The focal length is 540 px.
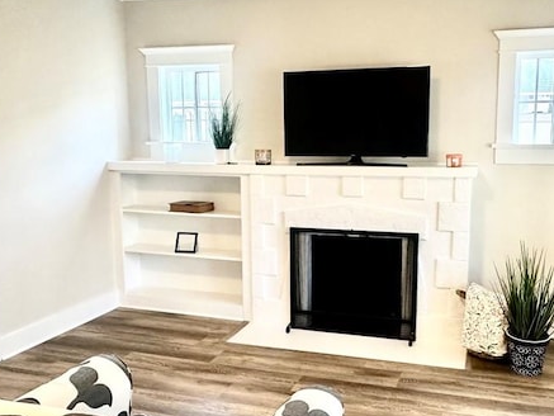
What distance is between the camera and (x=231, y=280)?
4639mm

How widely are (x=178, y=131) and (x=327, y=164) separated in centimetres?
143

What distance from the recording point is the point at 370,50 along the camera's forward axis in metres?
4.01

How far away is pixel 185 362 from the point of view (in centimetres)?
357

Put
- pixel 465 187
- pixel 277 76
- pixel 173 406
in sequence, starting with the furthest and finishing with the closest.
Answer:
1. pixel 277 76
2. pixel 465 187
3. pixel 173 406

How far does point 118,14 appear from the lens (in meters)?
4.69

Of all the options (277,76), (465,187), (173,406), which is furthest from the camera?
(277,76)

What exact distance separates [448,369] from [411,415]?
65cm

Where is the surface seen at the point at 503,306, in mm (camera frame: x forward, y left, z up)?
(3418, -1503, -651)

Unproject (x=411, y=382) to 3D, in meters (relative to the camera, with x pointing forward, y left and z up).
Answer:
(3.16, -0.81, -1.05)

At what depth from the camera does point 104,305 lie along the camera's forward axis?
462 centimetres

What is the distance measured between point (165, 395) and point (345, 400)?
3.38 ft

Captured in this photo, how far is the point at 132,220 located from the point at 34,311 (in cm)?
116

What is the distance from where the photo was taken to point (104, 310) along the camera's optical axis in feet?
15.1

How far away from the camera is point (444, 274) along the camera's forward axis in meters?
3.74

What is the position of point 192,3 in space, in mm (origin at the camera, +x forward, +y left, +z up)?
(4538, 689, 1683)

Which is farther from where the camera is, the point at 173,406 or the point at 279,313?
the point at 279,313

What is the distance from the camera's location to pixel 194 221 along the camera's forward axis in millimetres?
4724

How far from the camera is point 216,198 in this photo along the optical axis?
15.1 ft

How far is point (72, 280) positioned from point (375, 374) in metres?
2.47

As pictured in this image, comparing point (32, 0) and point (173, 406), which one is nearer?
point (173, 406)

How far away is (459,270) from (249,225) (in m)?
1.62
